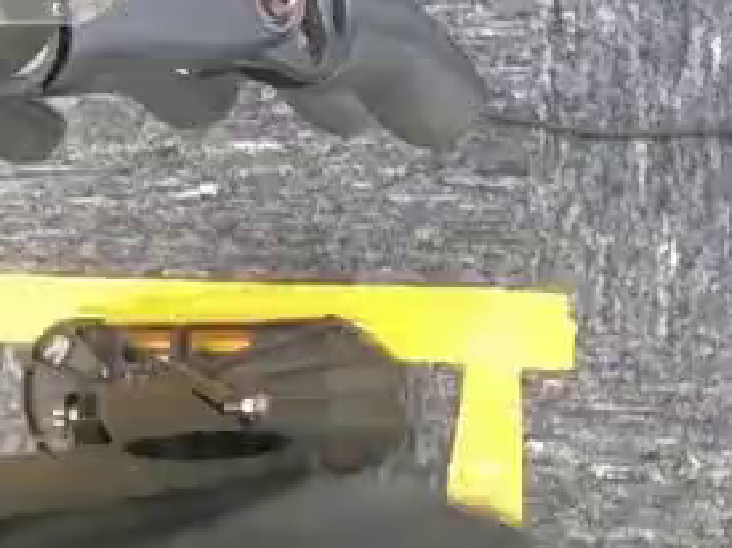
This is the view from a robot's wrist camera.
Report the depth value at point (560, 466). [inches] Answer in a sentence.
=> Along the camera's viewing axis, point (560, 466) is 22 inches out.
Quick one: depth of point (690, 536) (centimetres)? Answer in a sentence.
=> Point (690, 536) appears at a camera distance of 55 centimetres.
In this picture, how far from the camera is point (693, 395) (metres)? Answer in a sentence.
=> In this image, the depth of point (693, 395) is roughly 0.55 metres.
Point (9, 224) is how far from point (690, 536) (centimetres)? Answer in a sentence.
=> Measured in 3D, the distance from point (690, 536) to point (9, 224) is 37 centimetres.
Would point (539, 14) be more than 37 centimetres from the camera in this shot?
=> yep
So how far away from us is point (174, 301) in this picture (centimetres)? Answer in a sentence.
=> Point (174, 301) lies at roughly 57 centimetres from the camera.
